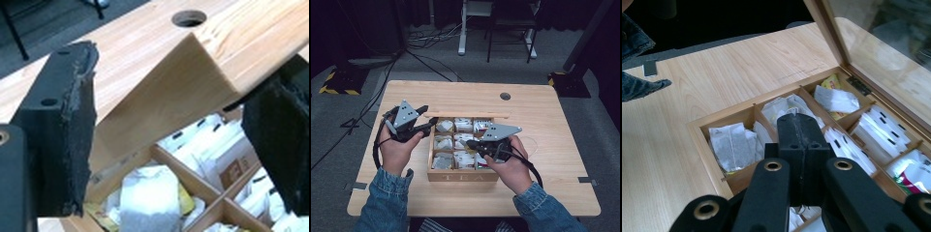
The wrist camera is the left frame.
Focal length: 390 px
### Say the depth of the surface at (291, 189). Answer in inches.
around 3.5 inches

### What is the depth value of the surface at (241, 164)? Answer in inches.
around 11.0 inches

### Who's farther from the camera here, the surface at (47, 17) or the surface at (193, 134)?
the surface at (47, 17)

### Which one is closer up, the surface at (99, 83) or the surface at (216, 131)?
the surface at (216, 131)

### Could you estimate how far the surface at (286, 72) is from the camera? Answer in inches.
around 3.5 inches

